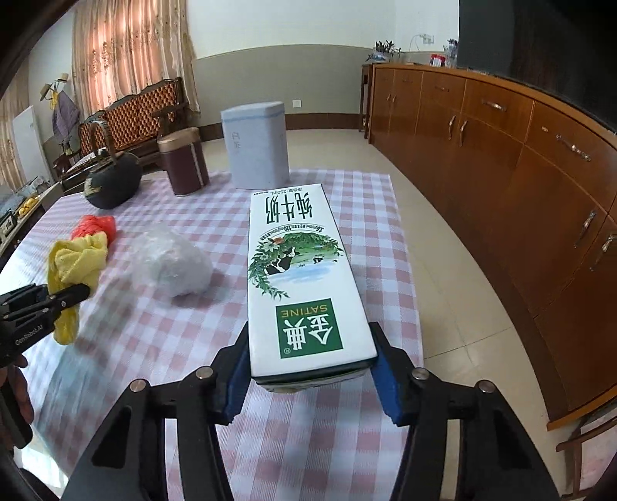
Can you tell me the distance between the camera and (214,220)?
28.2cm

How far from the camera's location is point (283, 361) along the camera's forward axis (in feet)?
0.291

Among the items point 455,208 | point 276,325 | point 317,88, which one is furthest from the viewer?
point 317,88

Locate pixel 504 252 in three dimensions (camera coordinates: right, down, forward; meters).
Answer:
(0.718, -0.052, 0.660)

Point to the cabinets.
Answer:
[501,154]

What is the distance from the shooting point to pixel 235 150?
293mm

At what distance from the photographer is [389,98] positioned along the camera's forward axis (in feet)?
4.326

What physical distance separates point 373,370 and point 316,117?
8.459 feet

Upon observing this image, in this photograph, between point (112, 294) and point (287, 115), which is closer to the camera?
point (112, 294)

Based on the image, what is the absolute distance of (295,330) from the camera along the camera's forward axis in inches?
3.84

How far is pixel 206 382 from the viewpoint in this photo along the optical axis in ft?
0.227

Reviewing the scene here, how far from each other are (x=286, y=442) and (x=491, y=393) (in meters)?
0.118

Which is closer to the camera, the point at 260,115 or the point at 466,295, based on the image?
the point at 260,115

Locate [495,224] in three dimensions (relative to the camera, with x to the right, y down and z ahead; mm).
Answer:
(705, -158, 694)

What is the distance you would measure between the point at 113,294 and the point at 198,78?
2551 millimetres

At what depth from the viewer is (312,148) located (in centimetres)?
176.4

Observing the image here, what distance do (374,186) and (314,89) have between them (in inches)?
89.05

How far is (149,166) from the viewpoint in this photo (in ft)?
5.260
